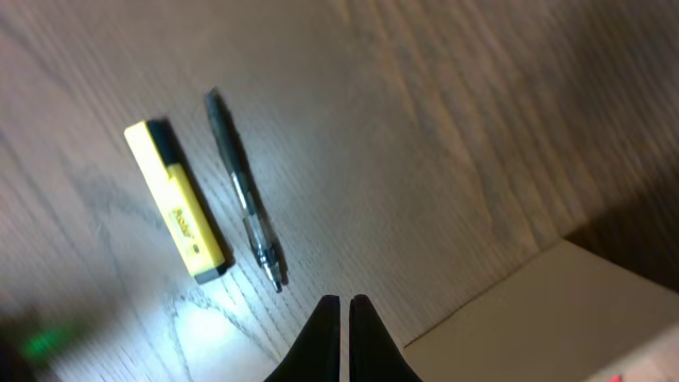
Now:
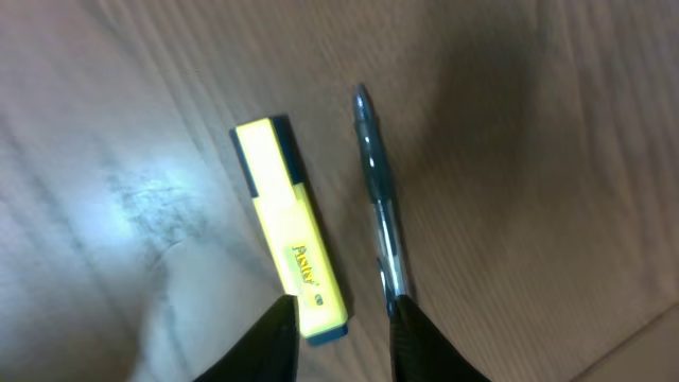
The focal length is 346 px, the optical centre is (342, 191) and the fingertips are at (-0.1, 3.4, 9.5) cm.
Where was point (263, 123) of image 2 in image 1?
[141, 125]
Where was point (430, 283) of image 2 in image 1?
[290, 239]
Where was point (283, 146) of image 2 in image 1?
[156, 140]
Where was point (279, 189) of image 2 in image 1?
[157, 169]
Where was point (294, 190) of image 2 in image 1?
[167, 170]
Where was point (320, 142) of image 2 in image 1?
[191, 134]
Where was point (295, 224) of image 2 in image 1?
[173, 194]
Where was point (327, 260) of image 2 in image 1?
[202, 220]
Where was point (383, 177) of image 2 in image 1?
[233, 155]
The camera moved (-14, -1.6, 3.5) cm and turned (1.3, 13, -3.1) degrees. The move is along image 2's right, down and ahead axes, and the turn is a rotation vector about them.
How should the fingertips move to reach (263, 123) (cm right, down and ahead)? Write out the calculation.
In image 1: (141, 125)
Lens distortion: small
Corrected for the turn = (141, 125) rotated by (-1.3, -13, 3.1) degrees = (24, 107)
Shift in x = 24 − 263 = -239 px
Pixels from centre = 24 − 342 = -318 px
Depth = (focal length × move right − pixels from centre × move ahead) / shift = (346 × (-14) − (-318) × 3.5) / (-239) = (-4844 − (-1113)) / (-239) = -3731 / (-239) = 15.6 cm
Right of the camera = (x − centre x) × depth / focal length = (263 − 342) × 15.6 / 346 = -3.6 cm
Down from the camera = (y − centre y) × depth / focal length = (123 − 191) × 15.6 / 346 = -3.1 cm
Offset = (right, down, depth) − fingertips = (-3.6, -3.1, 15.6) − (-0.1, 3.4, 9.5) = (-3.5, -6.5, 6.1) cm
Is that point where the fingertips would close? no
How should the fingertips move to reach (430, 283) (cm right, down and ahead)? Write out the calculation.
In image 1: (290, 239)
Lens distortion: small
Corrected for the turn = (290, 239) rotated by (-1.3, -13, 3.1) degrees = (202, 245)
Shift in x = 202 − 430 = -228 px
Pixels from centre = 202 − 342 = -140 px
Depth = (focal length × move right − pixels from centre × move ahead) / shift = (346 × (-14) − (-140) × 3.5) / (-228) = (-4844 − (-490)) / (-228) = -4354 / (-228) = 19.1 cm
Right of the camera = (x − centre x) × depth / focal length = (430 − 342) × 19.1 / 346 = 4.9 cm
Down from the camera = (y − centre y) × depth / focal length = (283 − 191) × 19.1 / 346 = 5.1 cm
Offset = (right, down, depth) − fingertips = (4.9, 5.1, 19.1) − (-0.1, 3.4, 9.5) = (5.0, 1.7, 9.6) cm
Is that point where the fingertips would close? no
